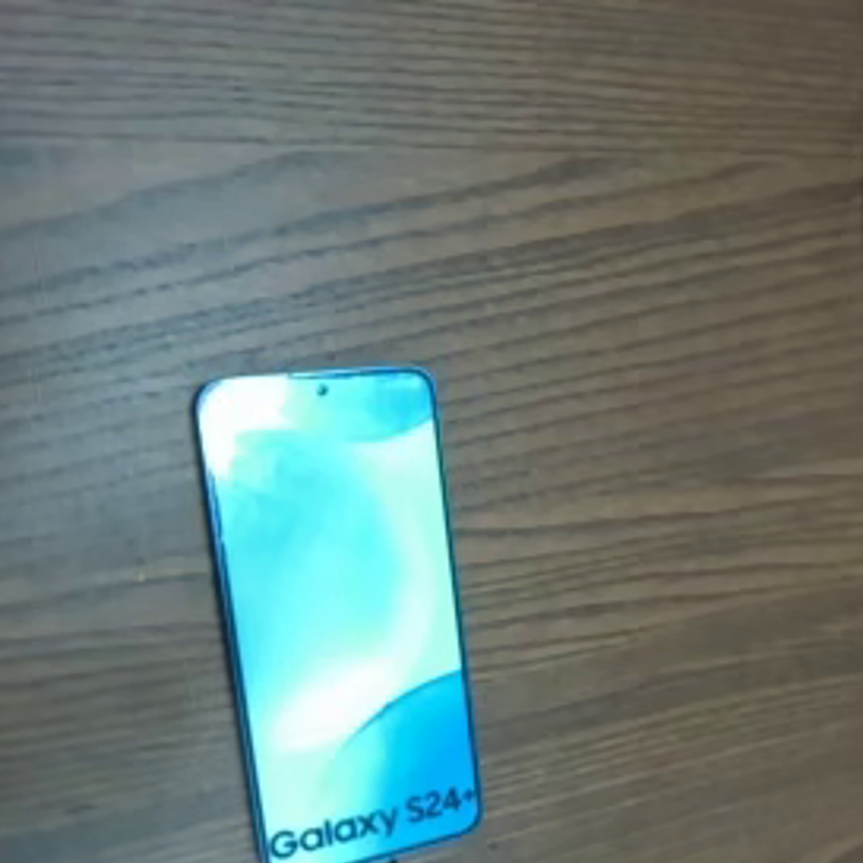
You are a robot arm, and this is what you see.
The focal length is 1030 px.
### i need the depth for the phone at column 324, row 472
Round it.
Around 32cm

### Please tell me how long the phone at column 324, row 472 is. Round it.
Around 16cm

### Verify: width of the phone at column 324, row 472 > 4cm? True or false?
True

